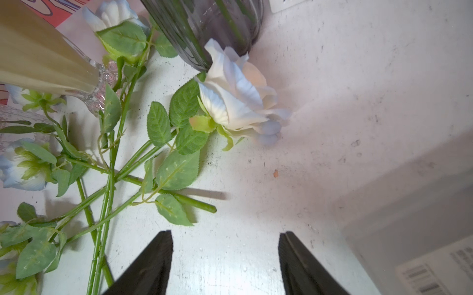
- Say whether I should move up or down, in my camera's view, to point at the green flower stem near (106, 268).
- Down
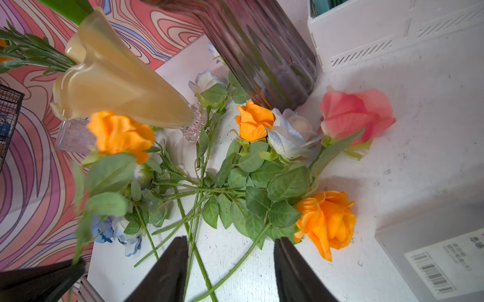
- Say whether I should move up or down, in my camera's view, to point at the barcode label near (432, 271).
- Down
